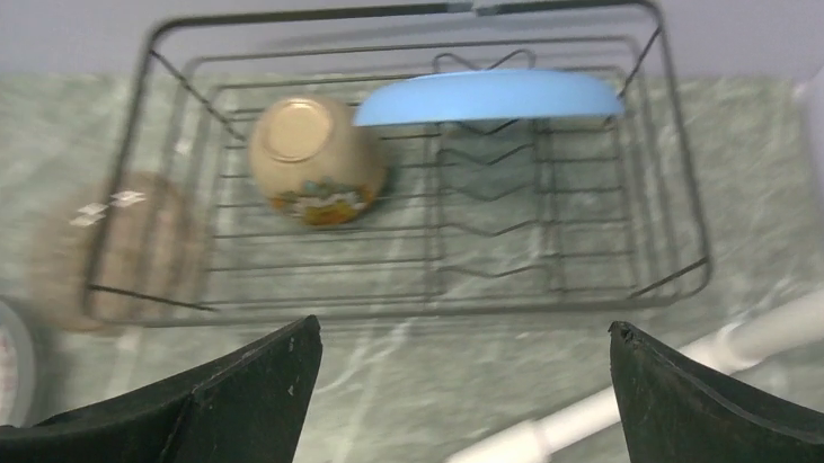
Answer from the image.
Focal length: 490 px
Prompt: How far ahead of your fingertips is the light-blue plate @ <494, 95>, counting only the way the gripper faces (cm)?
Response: Approximately 17.9 cm

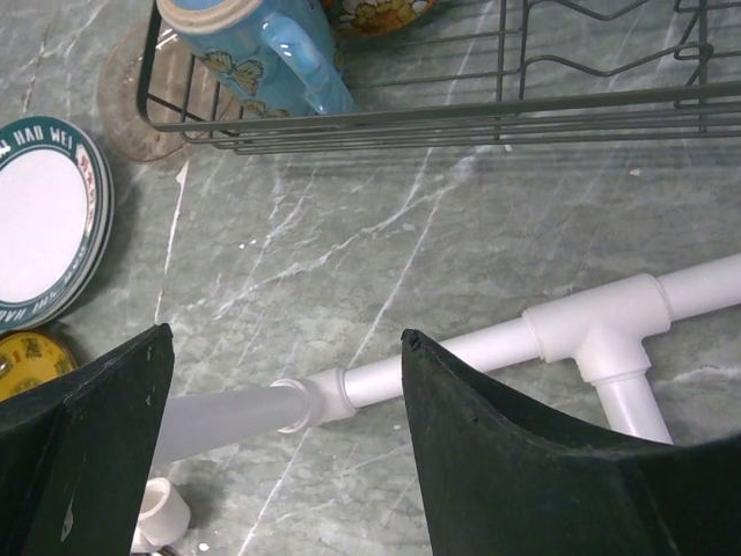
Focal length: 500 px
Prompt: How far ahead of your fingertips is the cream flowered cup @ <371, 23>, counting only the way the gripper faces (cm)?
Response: Approximately 27.7 cm

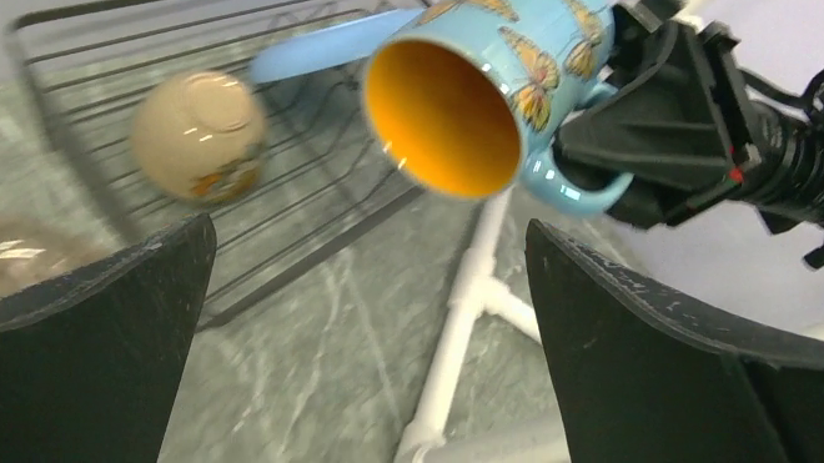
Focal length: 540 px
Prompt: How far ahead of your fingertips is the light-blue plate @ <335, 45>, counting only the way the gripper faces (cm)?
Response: Approximately 27.5 cm

